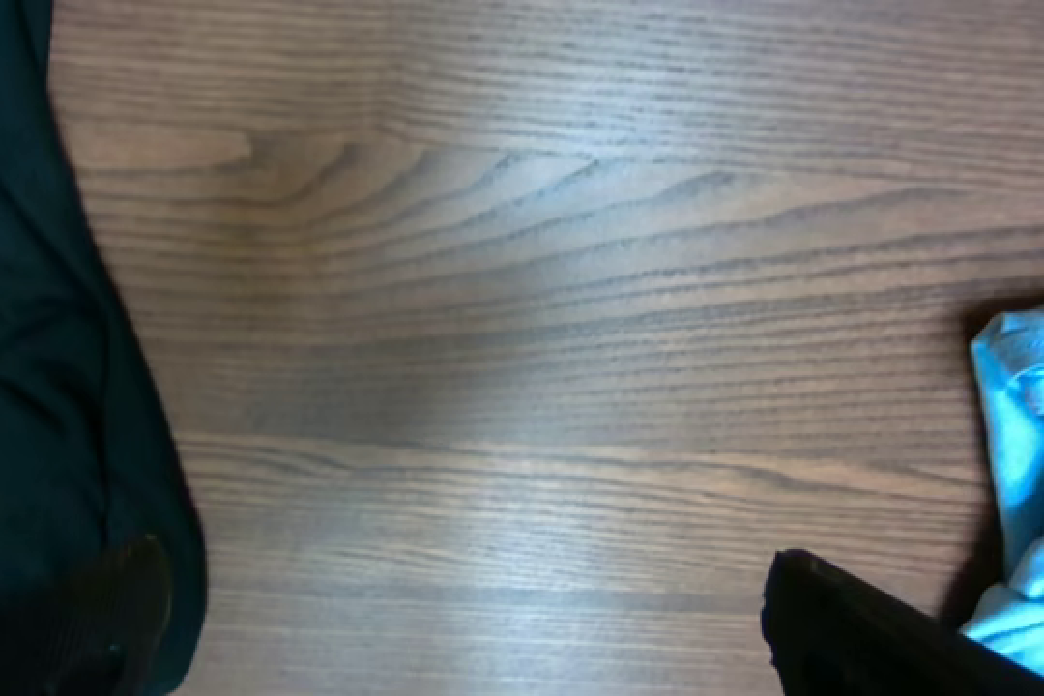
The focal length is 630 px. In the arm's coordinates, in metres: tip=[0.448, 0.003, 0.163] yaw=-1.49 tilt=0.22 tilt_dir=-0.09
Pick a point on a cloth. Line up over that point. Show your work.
Cloth: pixel (1029, 348)
Going straight down, the gripper lands at: (453, 333)
Error right in the image ~ 0.223 m
Error up in the image ~ 0.001 m
Image right, in the arm's axes = (cos(yaw), sin(yaw)) = (cos(-1.49), sin(-1.49)) = (0.081, -0.997)
Image up, in the arm's axes = (-sin(yaw), cos(yaw)) = (0.997, 0.081)
Move = error right * image right + error up * image up = 0.223 * (0.081, -0.997) + 0.001 * (0.997, 0.081) = (0.019, -0.222) m
Target = tip + move = (0.448, 0.003) + (0.019, -0.222) = (0.467, -0.219) m
Distance to move = sqrt(0.019**2 + (-0.222)**2) = 0.223 m
Lined up to begin with (within 0.02 m)? 0.223 >= 0.02, so no
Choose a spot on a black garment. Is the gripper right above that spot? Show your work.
Black garment: pixel (14, 466)
Going straight down, the gripper lands at: (453, 333)
Error right in the image ~ -0.179 m
Error up in the image ~ -0.054 m
Image right, in the arm's axes = (cos(yaw), sin(yaw)) = (cos(-1.49), sin(-1.49)) = (0.081, -0.997)
Image up, in the arm's axes = (-sin(yaw), cos(yaw)) = (0.997, 0.081)
Move = error right * image right + error up * image up = -0.179 * (0.081, -0.997) + (-0.054) * (0.997, 0.081) = (-0.068, 0.174) m
Target = tip + move = (0.448, 0.003) + (-0.068, 0.174) = (0.380, 0.177) m
Distance to move = sqrt((-0.068)**2 + 0.174**2) = 0.187 m
Lined up (within 0.02 m)? 0.187 >= 0.02, so no
